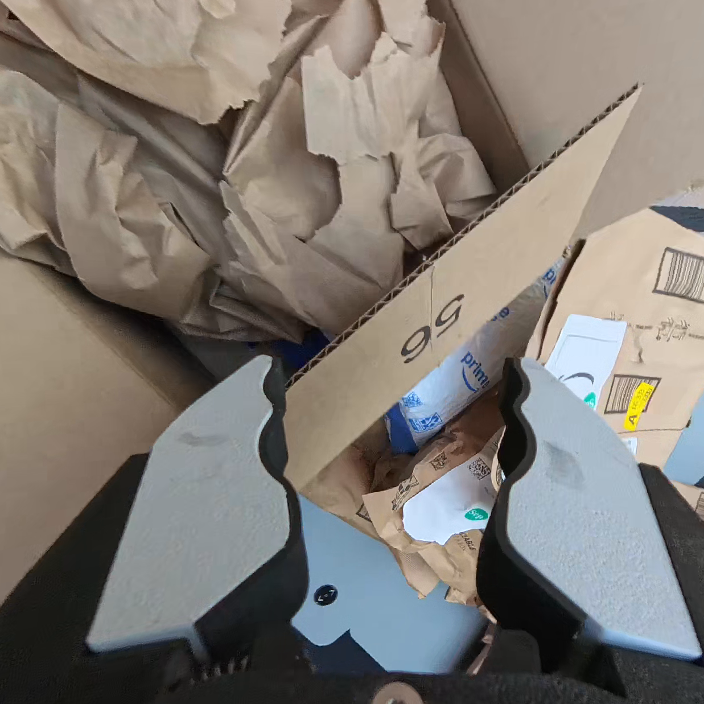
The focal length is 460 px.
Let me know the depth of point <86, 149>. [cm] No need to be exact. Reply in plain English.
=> That's 19 cm.
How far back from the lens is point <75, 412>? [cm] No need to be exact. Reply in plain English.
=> I'd say 18 cm.
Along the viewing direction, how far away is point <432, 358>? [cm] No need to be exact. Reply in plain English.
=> Roughly 20 cm from the viewpoint.
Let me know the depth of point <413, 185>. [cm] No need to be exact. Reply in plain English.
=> Approximately 22 cm.
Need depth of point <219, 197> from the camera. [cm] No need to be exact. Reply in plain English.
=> Maybe 21 cm.
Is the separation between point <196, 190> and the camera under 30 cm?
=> yep
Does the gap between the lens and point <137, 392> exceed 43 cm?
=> nope
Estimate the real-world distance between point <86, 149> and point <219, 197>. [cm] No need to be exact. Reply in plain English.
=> That's roughly 5 cm.
